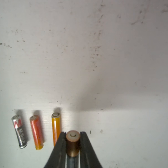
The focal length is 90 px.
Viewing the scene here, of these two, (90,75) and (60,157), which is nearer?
(60,157)

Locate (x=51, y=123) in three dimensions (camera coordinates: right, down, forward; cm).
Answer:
(-4.3, 4.9, 11.8)

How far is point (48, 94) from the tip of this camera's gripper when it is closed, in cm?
5.0

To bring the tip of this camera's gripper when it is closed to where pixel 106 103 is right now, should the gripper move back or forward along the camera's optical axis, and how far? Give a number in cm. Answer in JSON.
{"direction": "forward", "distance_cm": 2.3}

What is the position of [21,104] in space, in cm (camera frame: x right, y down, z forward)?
(-7.9, 2.4, 10.8)

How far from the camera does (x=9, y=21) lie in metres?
0.086

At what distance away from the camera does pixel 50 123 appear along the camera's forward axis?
0.118 metres

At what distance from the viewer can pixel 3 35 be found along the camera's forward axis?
3.47 inches

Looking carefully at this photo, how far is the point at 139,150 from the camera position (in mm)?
138

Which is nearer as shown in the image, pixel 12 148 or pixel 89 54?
pixel 89 54

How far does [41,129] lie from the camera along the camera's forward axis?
0.119 meters

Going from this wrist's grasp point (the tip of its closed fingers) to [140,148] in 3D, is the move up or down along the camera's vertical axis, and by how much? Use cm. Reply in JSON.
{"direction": "down", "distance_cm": 2.9}

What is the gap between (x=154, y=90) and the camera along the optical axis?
118mm

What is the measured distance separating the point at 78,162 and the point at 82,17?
0.127m

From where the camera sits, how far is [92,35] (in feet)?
0.322

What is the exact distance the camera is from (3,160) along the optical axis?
12.7cm

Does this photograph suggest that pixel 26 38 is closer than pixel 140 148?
Yes

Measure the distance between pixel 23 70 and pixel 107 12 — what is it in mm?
103

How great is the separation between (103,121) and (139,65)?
0.072 m

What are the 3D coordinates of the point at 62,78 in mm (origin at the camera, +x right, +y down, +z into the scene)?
(-25, -6, 105)

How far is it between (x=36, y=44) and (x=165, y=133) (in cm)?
18.4

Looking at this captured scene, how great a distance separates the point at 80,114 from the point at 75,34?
86 millimetres

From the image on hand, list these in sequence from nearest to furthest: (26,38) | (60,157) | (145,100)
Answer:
(60,157), (26,38), (145,100)

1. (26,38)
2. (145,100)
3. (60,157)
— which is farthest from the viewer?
(145,100)

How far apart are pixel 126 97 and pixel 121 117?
25 mm

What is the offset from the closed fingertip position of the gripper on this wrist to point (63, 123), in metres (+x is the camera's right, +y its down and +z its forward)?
(-0.014, -0.003, 0.025)

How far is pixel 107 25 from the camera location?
0.098m
